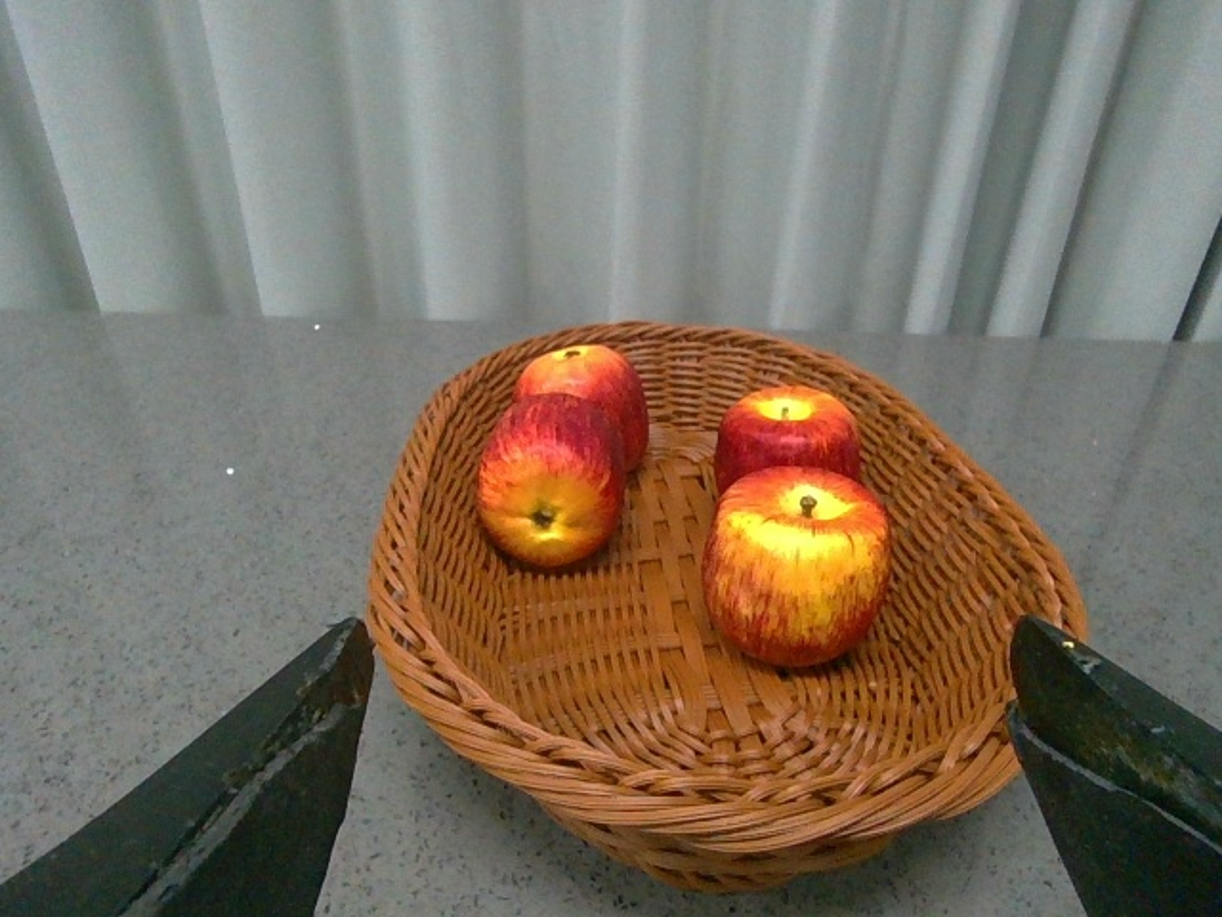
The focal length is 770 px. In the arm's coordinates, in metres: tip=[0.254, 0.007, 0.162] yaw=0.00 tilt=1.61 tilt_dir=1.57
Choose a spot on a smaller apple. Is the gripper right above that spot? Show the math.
Smaller apple: at (785, 432)
Where the gripper would land: below the image
Offset right in the image ≈ 0.069 m
Offset up in the image ≈ 0.219 m
Image right, in the arm's axes = (cos(yaw), sin(yaw)) = (cos(0.00), sin(0.00)) = (1.000, 0.000)
Image up, in the arm's axes = (-sin(yaw), cos(yaw)) = (0.000, 1.000)
Move = offset right × image right + offset up × image up = 0.069 × (1.000, 0.000) + 0.219 × (0.000, 1.000) = (0.069, 0.219) m
Goal = tip + move = (0.254, 0.007) + (0.069, 0.219) = (0.323, 0.226) m
Length of the move = √(0.069² + 0.219²) = 0.230 m
Lined up (within 0.02 m)? 0.230 ≥ 0.02, so no
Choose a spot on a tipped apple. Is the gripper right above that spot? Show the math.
Tipped apple: at (550, 482)
Where the gripper would land: below the image
Offset right in the image ≈ -0.031 m
Offset up in the image ≈ 0.194 m
Image right, in the arm's axes = (cos(yaw), sin(yaw)) = (cos(0.00), sin(0.00)) = (1.000, 0.000)
Image up, in the arm's axes = (-sin(yaw), cos(yaw)) = (0.000, 1.000)
Move = offset right × image right + offset up × image up = -0.031 × (1.000, 0.000) + 0.194 × (0.000, 1.000) = (-0.031, 0.194) m
Goal = tip + move = (0.254, 0.007) + (-0.031, 0.194) = (0.223, 0.201) m
Length of the move = √((-0.031)² + 0.194²) = 0.196 m
Lined up (within 0.02 m)? 0.196 ≥ 0.02, so no
